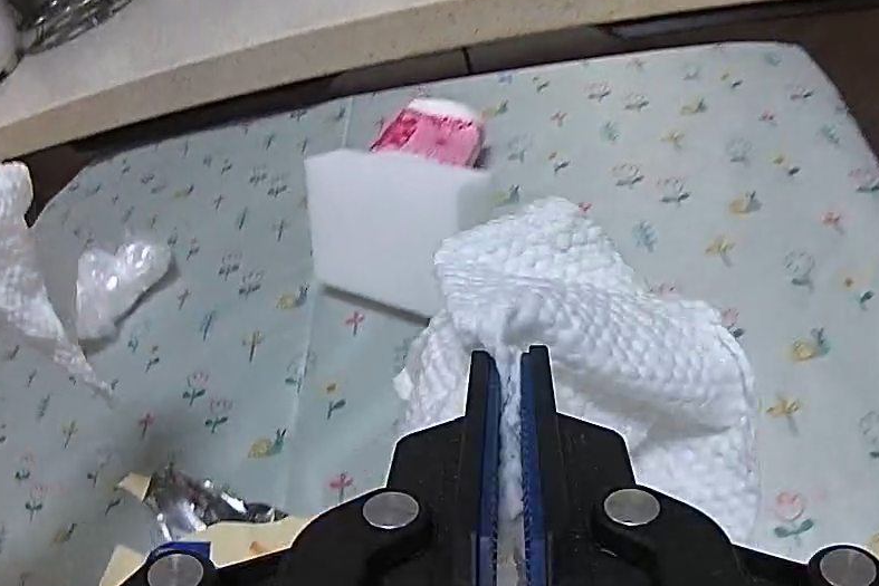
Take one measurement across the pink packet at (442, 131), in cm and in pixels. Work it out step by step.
Real span ≈ 5.9 cm
Opposite edges: (387, 120), (483, 139)
Apparent span = sqrt((483 - 387)^2 + (139 - 120)^2) = 98 px
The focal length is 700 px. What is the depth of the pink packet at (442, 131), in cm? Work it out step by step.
Depth = focal length * real span / apparent span = 700 * 5.9 / 98 = 42.1 cm
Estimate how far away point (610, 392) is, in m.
0.13
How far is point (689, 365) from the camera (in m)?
0.14
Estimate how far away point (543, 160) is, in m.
0.42
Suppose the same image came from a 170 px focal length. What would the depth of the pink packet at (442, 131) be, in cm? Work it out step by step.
Depth = focal length * real span / apparent span = 170 * 5.9 / 98 = 10.2 cm
